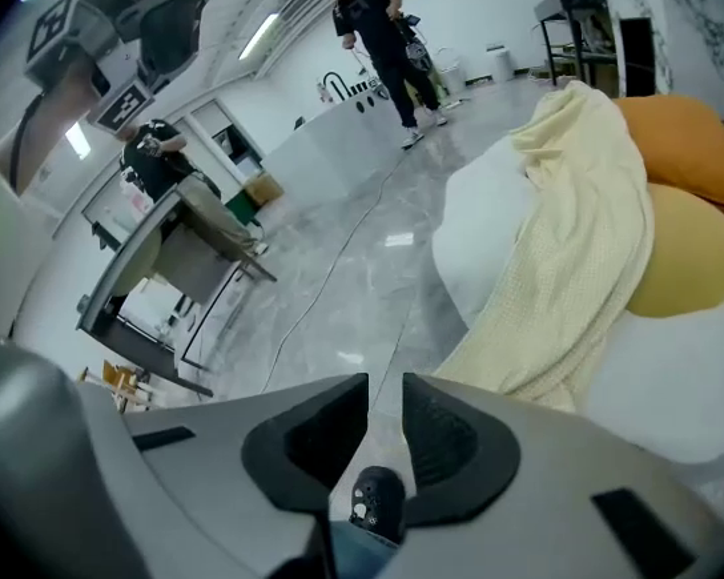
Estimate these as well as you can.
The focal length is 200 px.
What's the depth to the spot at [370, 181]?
1.32 meters
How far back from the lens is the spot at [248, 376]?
0.82 meters
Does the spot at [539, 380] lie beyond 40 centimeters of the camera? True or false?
false
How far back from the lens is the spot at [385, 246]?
0.79 meters
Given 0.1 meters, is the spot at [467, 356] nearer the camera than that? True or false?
false
